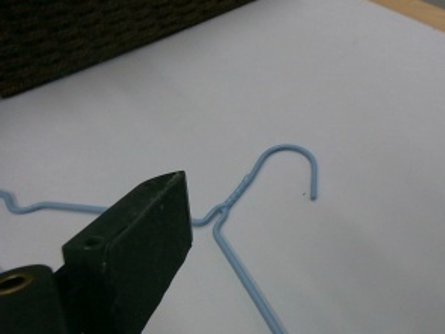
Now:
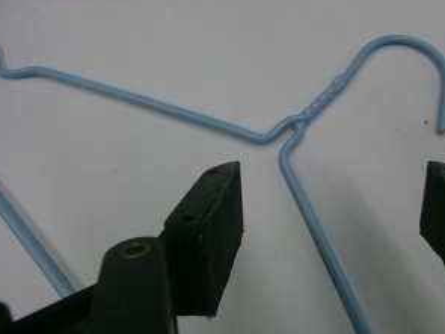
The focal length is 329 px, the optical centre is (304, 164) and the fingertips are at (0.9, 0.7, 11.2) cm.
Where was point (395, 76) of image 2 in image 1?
[282, 169]
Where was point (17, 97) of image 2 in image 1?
[25, 226]
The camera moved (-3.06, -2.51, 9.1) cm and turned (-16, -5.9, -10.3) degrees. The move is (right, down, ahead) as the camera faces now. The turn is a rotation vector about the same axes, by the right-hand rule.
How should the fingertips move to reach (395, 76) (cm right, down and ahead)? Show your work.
Same point in image 1: (282, 169)
Lens distortion: small
With the camera's turn undone = (282, 169) rotated by (16, 5.9, 10.3) degrees = (324, 74)
Parallax in x = 324 - 395 = -71 px
Pixels from centre = 324 - 304 = 20 px
Depth = (focal length * move right - pixels from centre * move ahead) / parallax = (329 * (-3.06) - 20 * 9.1) / (-71) = (-1006.74 - 182) / (-71) = -1188.74 / (-71) = 16.7 cm
Right of the camera = (x - centre x) * depth / focal length = (395 - 304) * 16.7 / 329 = 4.6 cm
Down from the camera = (y - centre y) * depth / focal length = (76 - 164) * 16.7 / 329 = -4.5 cm
From the fingertips = (right, down, depth) - fingertips = (4.6, -4.5, 16.7) - (0.9, 0.7, 11.2) = (3.7, -5.2, 5.5) cm
If I closed now, would that point be between the fingertips? no
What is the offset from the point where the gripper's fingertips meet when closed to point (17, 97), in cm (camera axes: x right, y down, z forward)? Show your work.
Same point in image 1: (25, 226)
Lens distortion: small
With the camera's turn undone = (25, 226) rotated by (16, 5.9, 10.3) degrees = (79, 88)
Parallax in x = 79 - 17 = 62 px
Pixels from centre = 79 - 304 = -225 px
Depth = (focal length * move right - pixels from centre * move ahead) / parallax = (329 * (-3.06) - (-225) * 9.1) / 62 = (-1006.74 - (-2047.5)) / 62 = 1040.76 / 62 = 16.8 cm
Right of the camera = (x - centre x) * depth / focal length = (17 - 304) * 16.8 / 329 = -14.7 cm
Down from the camera = (y - centre y) * depth / focal length = (97 - 164) * 16.8 / 329 = -3.4 cm
From the fingertips = (right, down, depth) - fingertips = (-14.7, -3.4, 16.8) - (0.9, 0.7, 11.2) = (-15.6, -4.1, 5.6) cm
If I closed now, would that point be between the fingertips? no
